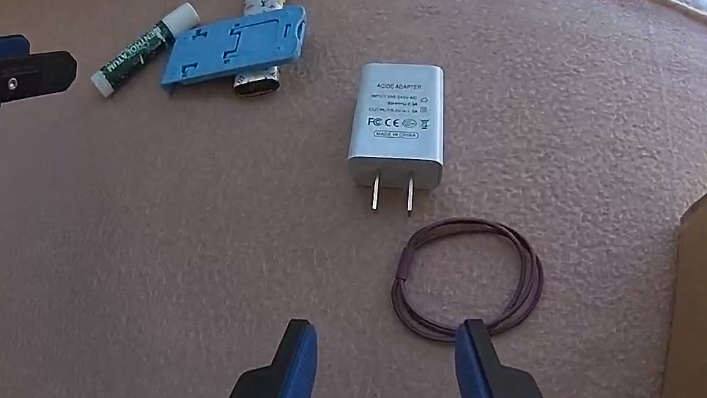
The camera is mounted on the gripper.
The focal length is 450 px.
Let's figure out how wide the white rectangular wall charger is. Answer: 34 mm
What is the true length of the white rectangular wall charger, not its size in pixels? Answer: 52 mm
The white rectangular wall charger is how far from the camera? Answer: 165 mm
